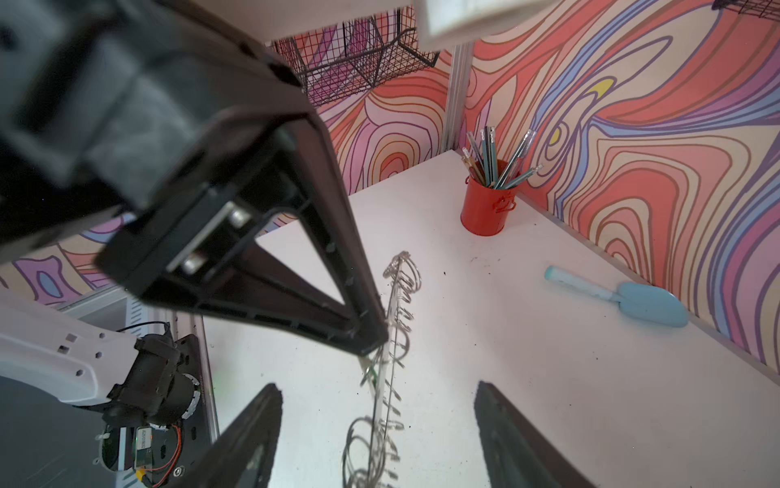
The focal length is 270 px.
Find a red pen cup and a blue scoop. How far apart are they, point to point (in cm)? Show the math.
Red pen cup: at (488, 204), depth ≈ 52.0 cm
Blue scoop: at (646, 302), depth ≈ 44.6 cm
Difference across the image ≈ 27.8 cm
Depth difference = 52.0 - 44.6 = 7.4 cm
Total distance = sqrt(difference across the image^2 + depth difference^2) = sqrt(27.8^2 + 7.4^2) = 28.8 cm
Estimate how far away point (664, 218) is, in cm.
45.1
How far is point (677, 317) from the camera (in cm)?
42.5
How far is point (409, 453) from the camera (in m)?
0.359
